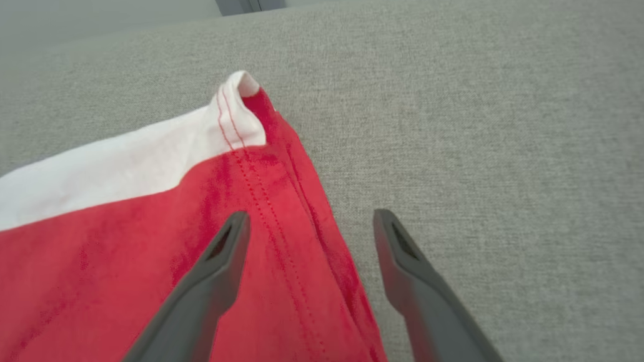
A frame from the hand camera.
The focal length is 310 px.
[request] whats closer to the camera the spot at pixel (614, 231) or the spot at pixel (450, 55)
[reply] The spot at pixel (614, 231) is closest.
[request] The spot at pixel (559, 52) — depth, in centimeters? No need to be exact.
[reply] Maybe 17cm.
[request] So how far away from us is the spot at pixel (374, 184) in this picture, in centimeters? No need to be exact.
[reply] 14cm.
